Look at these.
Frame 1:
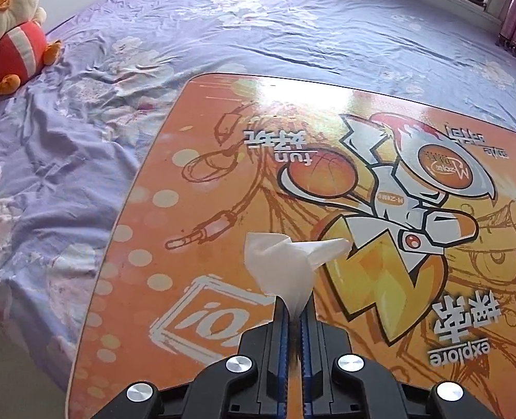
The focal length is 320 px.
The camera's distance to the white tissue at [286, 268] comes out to 4.4 inches.
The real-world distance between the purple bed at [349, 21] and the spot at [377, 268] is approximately 45.9 inches.
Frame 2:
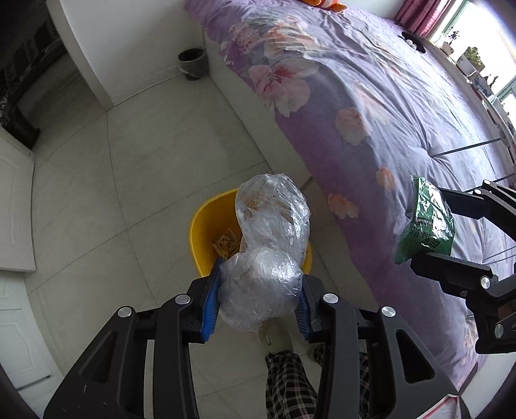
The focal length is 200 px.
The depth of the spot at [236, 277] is 3.4 inches.
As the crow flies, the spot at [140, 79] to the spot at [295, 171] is 40.0 inches.
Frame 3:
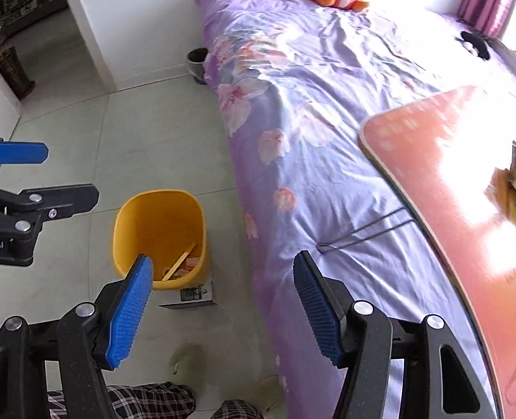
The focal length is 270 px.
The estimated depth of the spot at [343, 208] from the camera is 17.8 inches.
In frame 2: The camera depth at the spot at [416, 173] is 12.2 inches.
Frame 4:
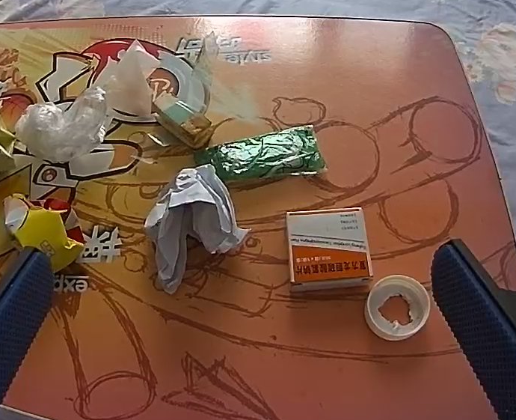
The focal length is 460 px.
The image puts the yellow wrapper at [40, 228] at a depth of 10.7 inches.
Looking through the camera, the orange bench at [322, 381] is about 10.0 inches away.
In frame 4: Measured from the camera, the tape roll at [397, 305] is 10.8 inches away.
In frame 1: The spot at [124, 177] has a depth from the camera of 22.3 inches.
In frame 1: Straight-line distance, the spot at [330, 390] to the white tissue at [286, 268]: 2.0 inches.
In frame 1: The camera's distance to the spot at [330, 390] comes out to 2.6 inches.
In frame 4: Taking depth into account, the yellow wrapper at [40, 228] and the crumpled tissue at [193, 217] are 4.1 inches apart.
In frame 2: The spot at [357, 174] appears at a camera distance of 12.7 inches.
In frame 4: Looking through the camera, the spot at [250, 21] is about 16.6 inches away.
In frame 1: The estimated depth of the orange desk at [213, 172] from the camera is 10.0 inches.
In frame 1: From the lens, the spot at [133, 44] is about 33.6 inches away.
